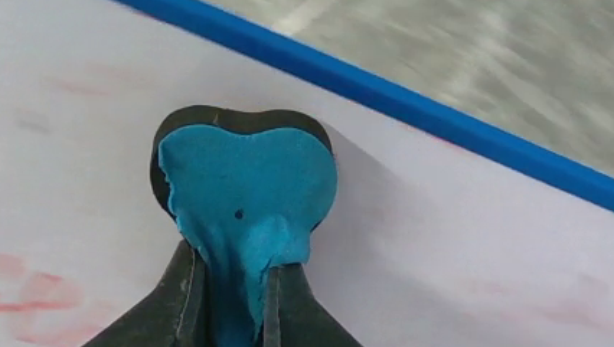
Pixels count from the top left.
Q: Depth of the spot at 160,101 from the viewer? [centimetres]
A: Roughly 13.5 cm.
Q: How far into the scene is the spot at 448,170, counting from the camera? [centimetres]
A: Estimated at 14.2 cm.
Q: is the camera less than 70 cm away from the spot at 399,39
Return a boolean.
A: True
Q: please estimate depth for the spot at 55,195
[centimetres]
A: 15.4 cm.
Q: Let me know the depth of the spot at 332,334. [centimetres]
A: That's 9.1 cm.
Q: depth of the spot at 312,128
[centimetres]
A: Looks like 13.1 cm.
